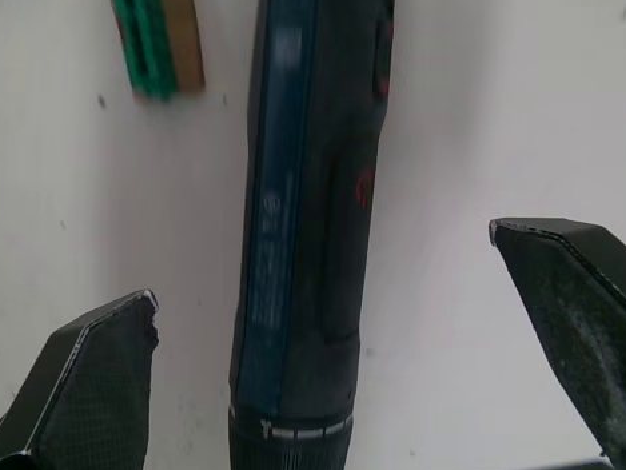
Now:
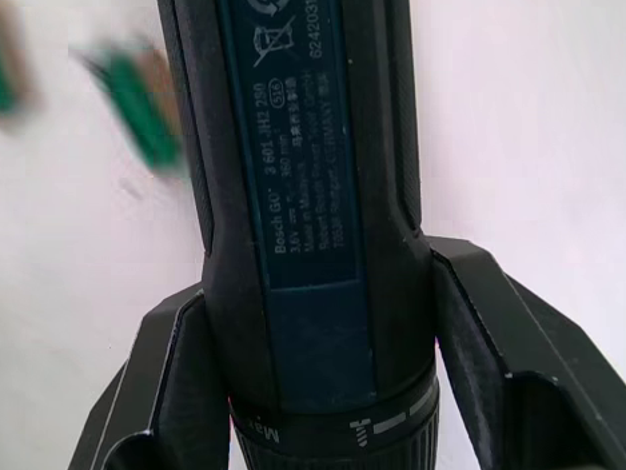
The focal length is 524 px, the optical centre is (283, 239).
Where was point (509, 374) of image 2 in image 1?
on the gripper
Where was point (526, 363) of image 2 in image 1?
on the gripper
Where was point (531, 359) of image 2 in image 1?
on the gripper
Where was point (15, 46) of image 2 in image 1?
out of view
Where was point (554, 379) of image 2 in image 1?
on the gripper
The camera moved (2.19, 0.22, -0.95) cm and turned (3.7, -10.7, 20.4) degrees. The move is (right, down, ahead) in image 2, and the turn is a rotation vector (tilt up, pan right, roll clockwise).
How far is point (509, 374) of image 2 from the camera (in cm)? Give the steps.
Match in image 1: it moves with the camera, so can't triangulate
Estimated depth ≈ 6.1 cm
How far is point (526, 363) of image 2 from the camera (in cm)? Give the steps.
Match in image 1: it moves with the camera, so can't triangulate
Estimated depth ≈ 6.1 cm
